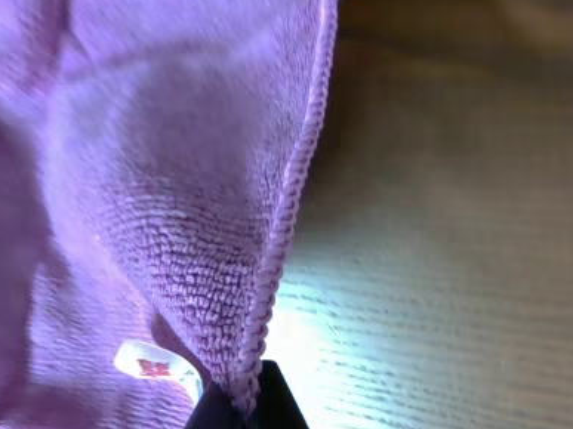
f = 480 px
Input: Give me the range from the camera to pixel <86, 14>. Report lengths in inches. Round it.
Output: 8 inches
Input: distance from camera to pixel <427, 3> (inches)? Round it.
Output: 7 inches
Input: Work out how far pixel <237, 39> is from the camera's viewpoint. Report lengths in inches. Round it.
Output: 7 inches
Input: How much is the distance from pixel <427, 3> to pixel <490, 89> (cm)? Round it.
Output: 4 centimetres
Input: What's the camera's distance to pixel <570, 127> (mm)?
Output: 163 millimetres
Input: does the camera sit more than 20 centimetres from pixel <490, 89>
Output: no
